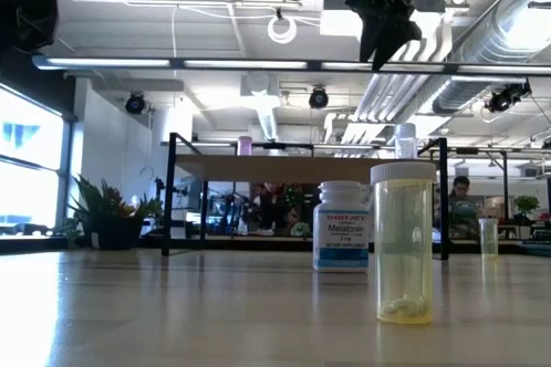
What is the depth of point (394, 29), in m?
0.593
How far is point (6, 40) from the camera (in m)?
0.296
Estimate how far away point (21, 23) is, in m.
0.337
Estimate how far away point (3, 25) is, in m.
0.283
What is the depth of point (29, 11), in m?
0.297
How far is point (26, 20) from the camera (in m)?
0.331
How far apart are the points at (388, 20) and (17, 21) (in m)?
0.445
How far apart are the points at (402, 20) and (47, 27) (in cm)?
48.5
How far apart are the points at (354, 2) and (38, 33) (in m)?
0.454
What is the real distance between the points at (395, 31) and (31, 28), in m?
0.493
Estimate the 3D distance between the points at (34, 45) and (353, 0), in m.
0.453
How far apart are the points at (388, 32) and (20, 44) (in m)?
0.502
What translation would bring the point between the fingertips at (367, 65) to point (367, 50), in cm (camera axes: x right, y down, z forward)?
-0.6, -1.2, -3.1
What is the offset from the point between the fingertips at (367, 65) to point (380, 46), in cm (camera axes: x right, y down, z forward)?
2.3, -3.6, 1.3
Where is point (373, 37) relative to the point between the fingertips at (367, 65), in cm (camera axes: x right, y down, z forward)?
0.0, -2.8, -4.3
